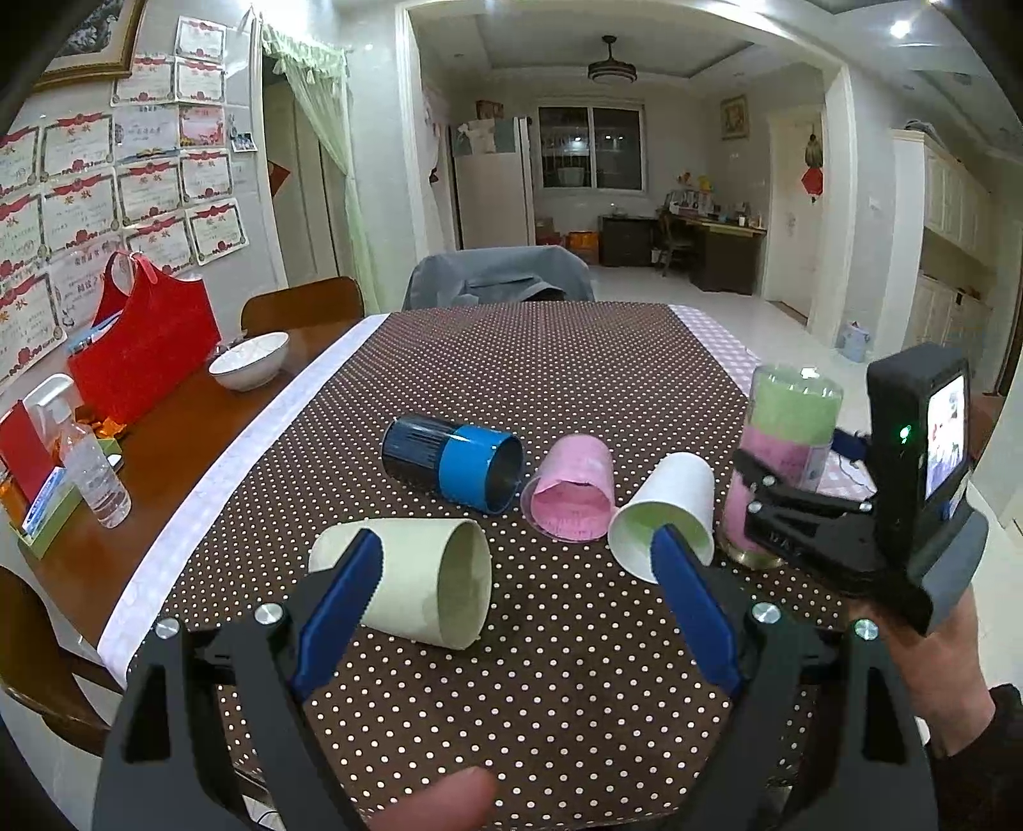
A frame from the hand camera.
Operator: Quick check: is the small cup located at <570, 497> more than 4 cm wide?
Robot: yes
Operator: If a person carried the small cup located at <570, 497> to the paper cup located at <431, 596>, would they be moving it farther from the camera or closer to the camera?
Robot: closer
